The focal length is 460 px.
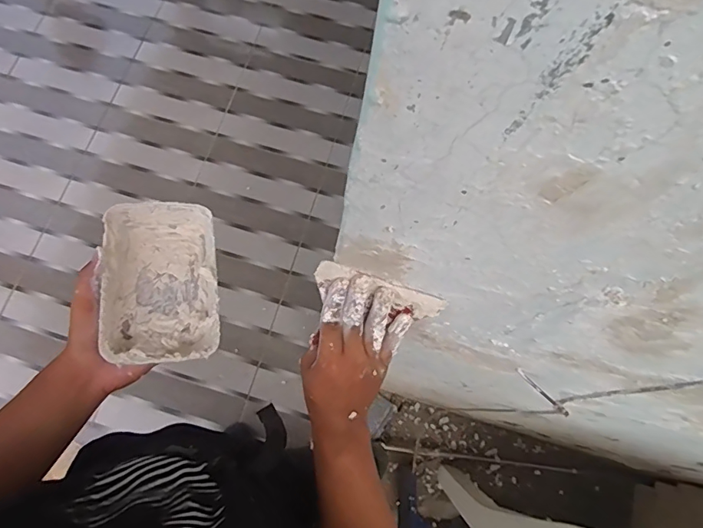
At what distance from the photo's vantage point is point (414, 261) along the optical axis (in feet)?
1.18

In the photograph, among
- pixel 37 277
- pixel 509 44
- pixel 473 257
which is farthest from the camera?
pixel 37 277

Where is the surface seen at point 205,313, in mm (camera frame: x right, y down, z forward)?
(-160, 53, 487)

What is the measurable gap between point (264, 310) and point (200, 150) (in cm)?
65.4

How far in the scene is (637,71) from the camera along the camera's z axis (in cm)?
15.1

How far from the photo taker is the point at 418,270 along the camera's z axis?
14.73 inches

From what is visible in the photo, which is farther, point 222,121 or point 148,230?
point 222,121

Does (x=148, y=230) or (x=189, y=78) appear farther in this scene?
(x=189, y=78)

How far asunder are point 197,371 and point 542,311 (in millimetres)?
1210

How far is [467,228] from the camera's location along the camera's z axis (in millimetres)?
285

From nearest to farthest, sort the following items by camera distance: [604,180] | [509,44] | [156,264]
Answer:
[509,44] → [604,180] → [156,264]

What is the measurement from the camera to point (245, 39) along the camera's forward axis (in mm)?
1902

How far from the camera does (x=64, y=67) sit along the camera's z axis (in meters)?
1.76

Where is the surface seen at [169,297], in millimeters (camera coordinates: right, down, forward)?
(-202, 37, 494)

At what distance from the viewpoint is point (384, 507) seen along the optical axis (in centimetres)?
41.7

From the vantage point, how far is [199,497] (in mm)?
363

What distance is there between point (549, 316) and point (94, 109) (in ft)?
6.00

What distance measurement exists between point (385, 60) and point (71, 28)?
2245 mm

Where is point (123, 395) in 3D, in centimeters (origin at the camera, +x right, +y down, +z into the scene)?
(-68.6, 39.4, 132.5)

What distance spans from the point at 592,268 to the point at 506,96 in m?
0.16

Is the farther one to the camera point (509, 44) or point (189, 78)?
point (189, 78)

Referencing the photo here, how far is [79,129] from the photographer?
164.3cm

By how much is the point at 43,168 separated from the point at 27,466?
1.53 meters
